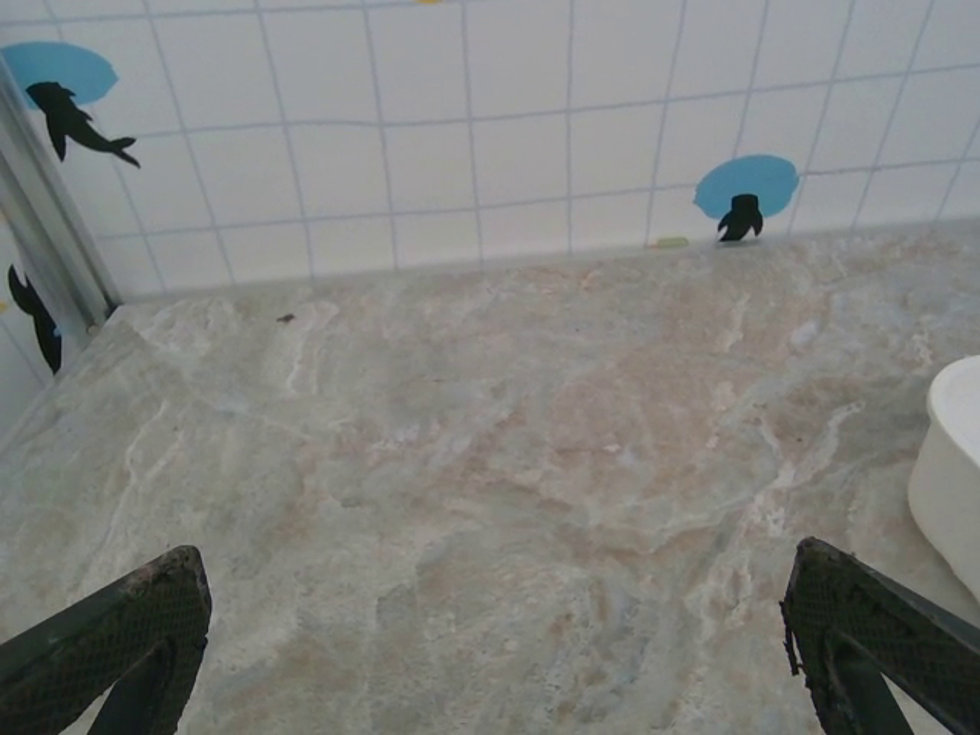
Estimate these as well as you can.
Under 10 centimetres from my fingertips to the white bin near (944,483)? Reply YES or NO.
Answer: NO
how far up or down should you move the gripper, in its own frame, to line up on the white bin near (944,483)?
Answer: down by 8.0 centimetres
